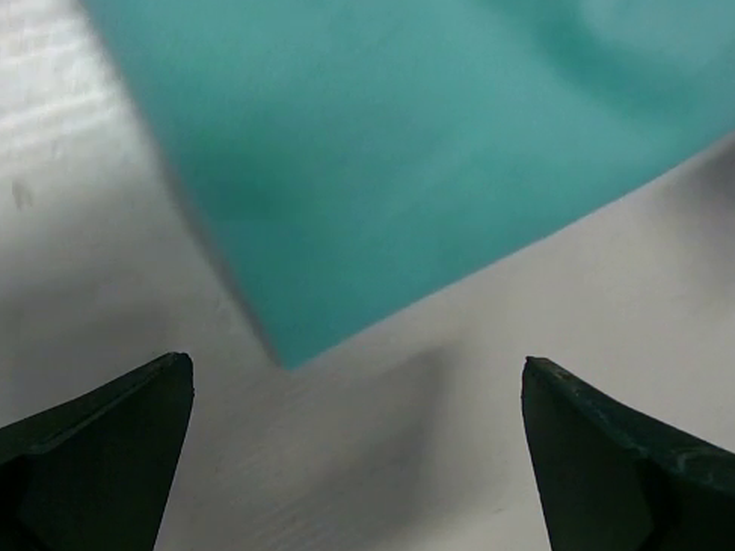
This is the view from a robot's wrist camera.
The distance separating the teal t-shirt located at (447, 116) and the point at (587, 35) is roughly 5 centimetres.
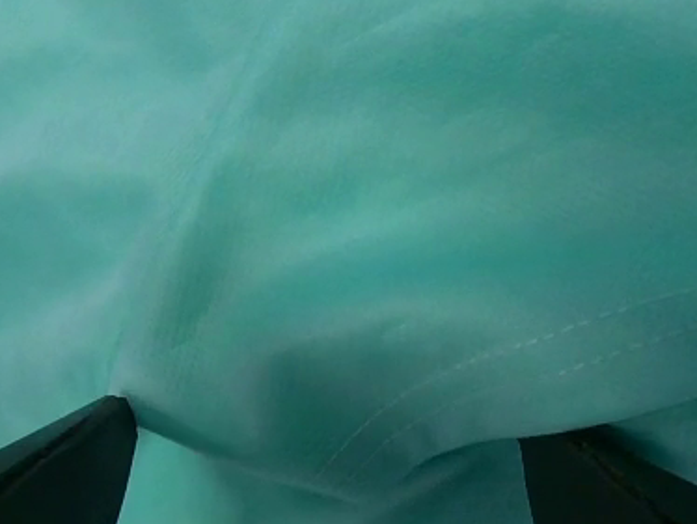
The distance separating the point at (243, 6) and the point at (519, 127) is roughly 7 centimetres.
